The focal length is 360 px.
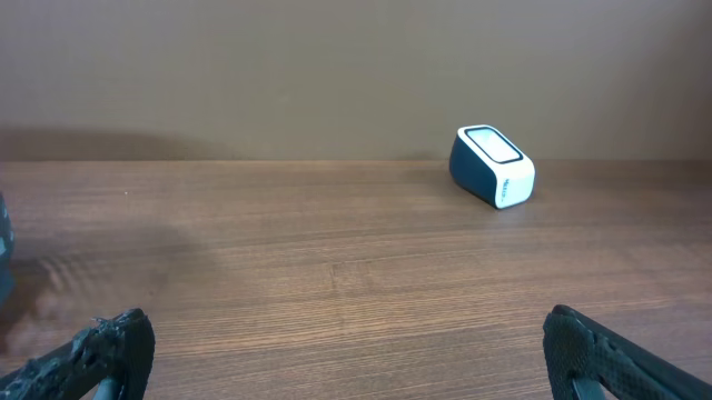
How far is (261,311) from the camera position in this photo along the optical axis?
0.322m

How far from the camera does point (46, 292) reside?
31.9cm

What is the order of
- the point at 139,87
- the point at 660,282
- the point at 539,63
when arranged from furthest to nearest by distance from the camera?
the point at 539,63 > the point at 139,87 > the point at 660,282

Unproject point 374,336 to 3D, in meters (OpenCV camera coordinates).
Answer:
(0.015, 0.116, 0.309)

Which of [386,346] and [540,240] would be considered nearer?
[386,346]

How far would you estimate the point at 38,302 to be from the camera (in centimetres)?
30.8

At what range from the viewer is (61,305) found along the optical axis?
12.17 inches

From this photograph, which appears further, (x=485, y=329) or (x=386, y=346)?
(x=485, y=329)

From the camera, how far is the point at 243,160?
1.971 ft

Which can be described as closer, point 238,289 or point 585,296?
point 238,289

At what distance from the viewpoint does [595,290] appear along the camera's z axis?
0.386 meters

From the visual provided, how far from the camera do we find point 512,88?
63.1 centimetres

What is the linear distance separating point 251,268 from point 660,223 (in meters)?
0.582

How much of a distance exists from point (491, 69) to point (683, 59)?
1.279 feet

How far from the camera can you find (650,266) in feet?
1.426

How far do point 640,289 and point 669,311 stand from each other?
3.3 cm

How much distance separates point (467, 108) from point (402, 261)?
359 millimetres

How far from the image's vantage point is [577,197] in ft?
1.924

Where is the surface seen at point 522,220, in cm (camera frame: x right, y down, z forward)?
(23.2, 2.8, 50.6)

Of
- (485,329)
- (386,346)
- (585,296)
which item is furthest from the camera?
(585,296)

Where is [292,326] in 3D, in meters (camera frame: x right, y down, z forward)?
(-0.056, 0.108, 0.311)

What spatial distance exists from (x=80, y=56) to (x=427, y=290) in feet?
1.781

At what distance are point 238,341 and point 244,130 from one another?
37.6 cm
